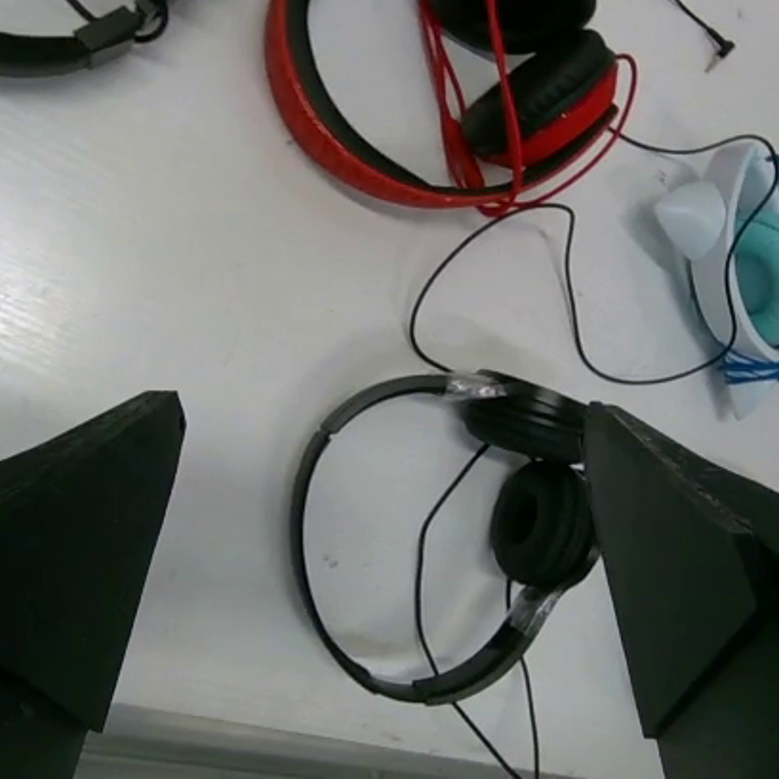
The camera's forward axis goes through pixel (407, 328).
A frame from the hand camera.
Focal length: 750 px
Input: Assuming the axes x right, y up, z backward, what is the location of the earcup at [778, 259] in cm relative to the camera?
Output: (23.2, 4.3, -46.5)
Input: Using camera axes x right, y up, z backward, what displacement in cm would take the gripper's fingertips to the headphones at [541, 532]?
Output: (7.5, -8.8, -23.3)
